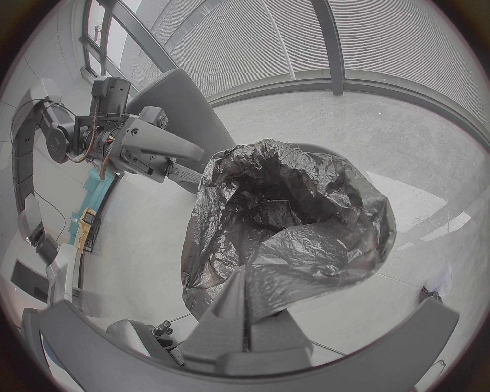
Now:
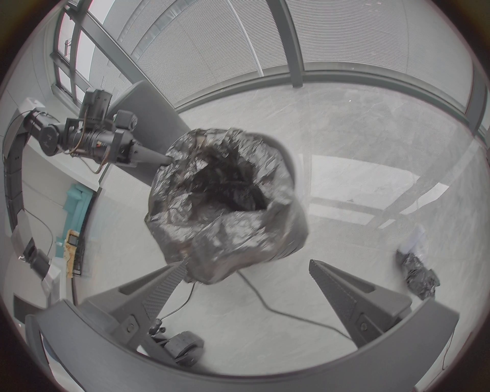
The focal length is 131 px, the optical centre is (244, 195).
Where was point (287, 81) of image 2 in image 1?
[326, 87]
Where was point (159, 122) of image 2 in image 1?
[194, 116]
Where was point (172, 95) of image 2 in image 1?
[203, 90]
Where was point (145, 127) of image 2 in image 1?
[178, 119]
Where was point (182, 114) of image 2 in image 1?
[214, 109]
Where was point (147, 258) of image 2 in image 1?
[163, 254]
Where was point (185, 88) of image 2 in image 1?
[217, 84]
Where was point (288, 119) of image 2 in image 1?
[329, 128]
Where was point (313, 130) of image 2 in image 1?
[356, 144]
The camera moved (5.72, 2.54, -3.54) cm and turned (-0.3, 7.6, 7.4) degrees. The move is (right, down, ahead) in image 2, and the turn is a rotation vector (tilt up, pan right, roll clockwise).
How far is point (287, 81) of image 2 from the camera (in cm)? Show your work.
Match in image 1: (326, 87)
Lens distortion: too large to triangulate
Depth ≈ 69.5 cm
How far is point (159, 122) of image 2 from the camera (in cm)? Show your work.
Match in image 1: (194, 116)
Lens distortion: too large to triangulate
Depth ≈ 35.2 cm
